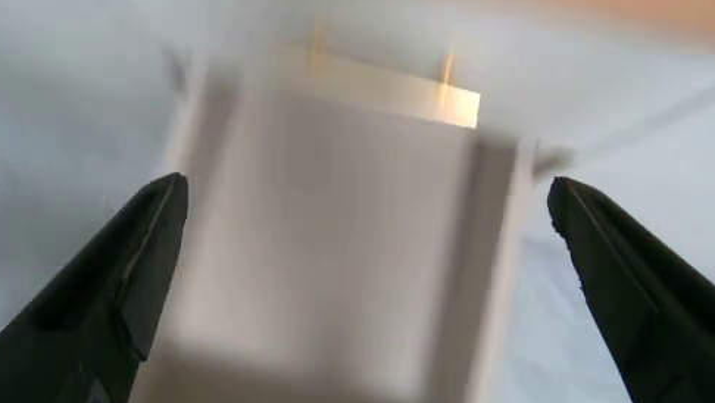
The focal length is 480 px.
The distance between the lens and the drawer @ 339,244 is 0.588 meters.
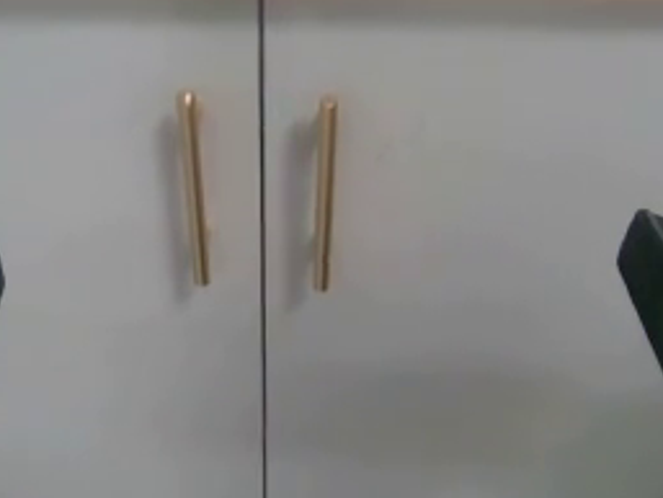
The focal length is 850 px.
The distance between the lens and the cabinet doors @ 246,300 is 0.562 meters.
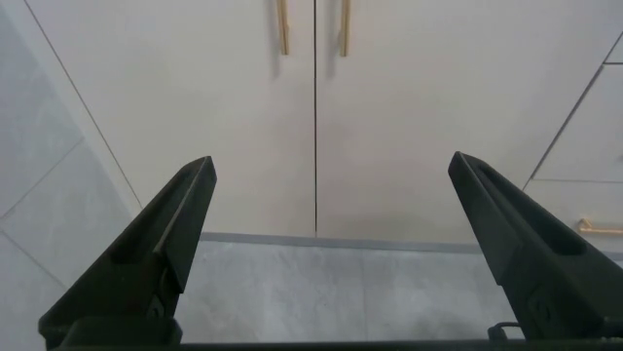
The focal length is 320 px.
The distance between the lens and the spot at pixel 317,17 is 0.388 meters.
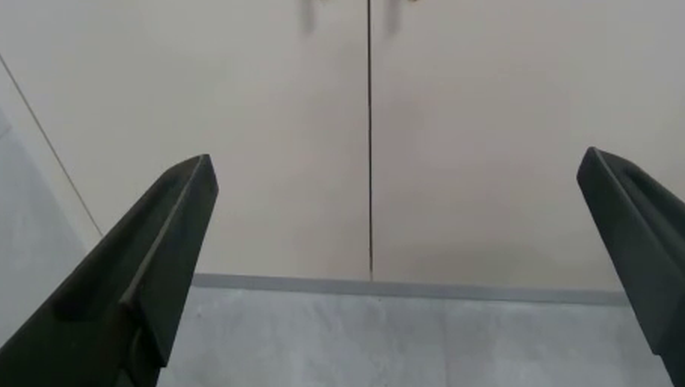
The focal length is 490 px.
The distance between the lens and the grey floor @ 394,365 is 0.701 meters.
